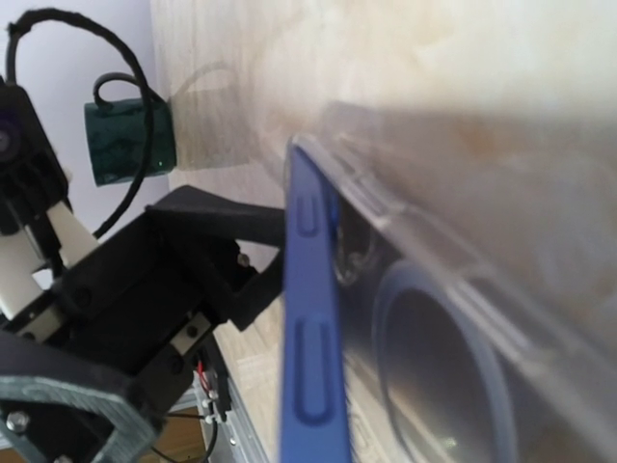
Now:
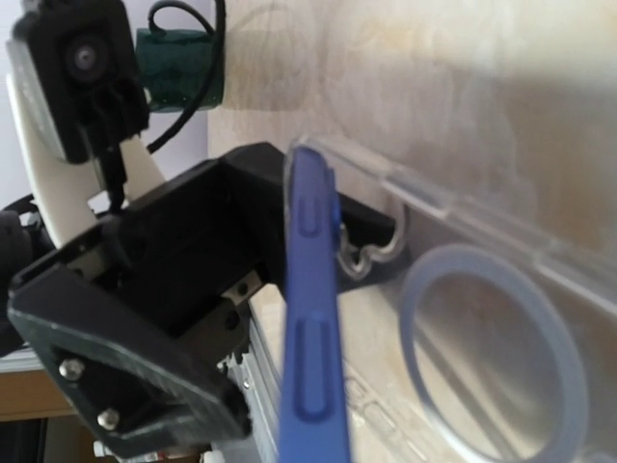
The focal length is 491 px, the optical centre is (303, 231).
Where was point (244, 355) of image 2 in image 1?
[227, 412]
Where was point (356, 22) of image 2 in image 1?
[264, 106]
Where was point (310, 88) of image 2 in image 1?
[239, 164]
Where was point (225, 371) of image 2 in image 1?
[215, 427]
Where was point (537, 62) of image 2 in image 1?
[405, 164]
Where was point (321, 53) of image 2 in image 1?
[243, 132]
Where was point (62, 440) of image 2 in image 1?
out of view
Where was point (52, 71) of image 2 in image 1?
out of view
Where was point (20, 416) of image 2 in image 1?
out of view
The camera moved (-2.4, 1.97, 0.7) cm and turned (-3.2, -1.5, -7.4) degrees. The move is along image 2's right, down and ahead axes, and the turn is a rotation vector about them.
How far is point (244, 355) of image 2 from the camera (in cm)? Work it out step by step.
Same point in image 1: (227, 412)
Lens distortion: too large to triangulate
Depth ≈ 44.7 cm
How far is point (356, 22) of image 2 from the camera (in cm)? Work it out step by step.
Same point in image 1: (264, 106)
Lens distortion: too large to triangulate
Depth ≈ 18.4 cm
